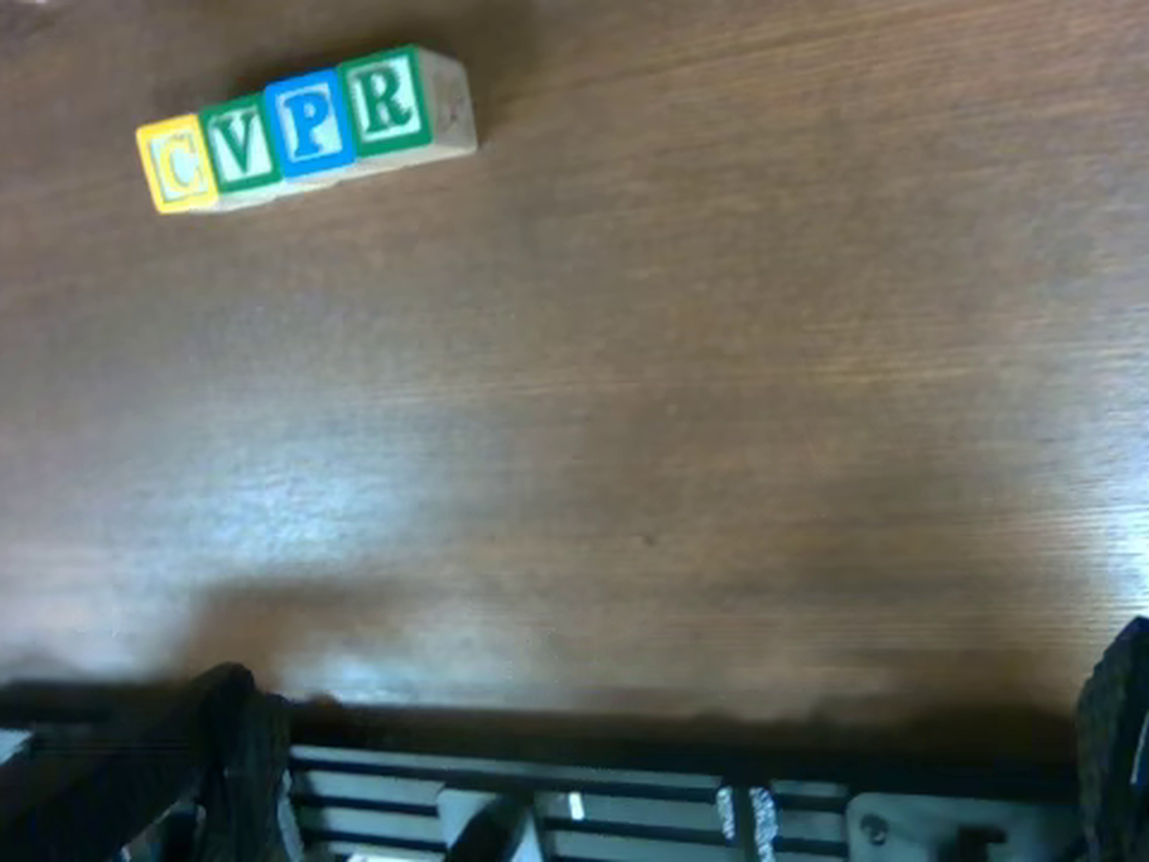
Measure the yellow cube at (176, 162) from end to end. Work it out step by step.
Real size ≈ 3.2 cm
Edges: (165, 120), (189, 210)
Size in pixels = √((189 − 165)² + (210 − 120)²) = 93 px
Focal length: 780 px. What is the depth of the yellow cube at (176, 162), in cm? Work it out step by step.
Distance from the camera = focal length × real size ÷ size in pixels = 780 × 3.2 ÷ 93 = 26.8 cm
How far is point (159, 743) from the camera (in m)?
0.069
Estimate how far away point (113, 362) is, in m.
0.354
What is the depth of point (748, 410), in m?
0.274
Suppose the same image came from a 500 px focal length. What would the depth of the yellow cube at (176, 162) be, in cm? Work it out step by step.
Distance from the camera = focal length × real size ÷ size in pixels = 500 × 3.2 ÷ 93 = 17.2 cm
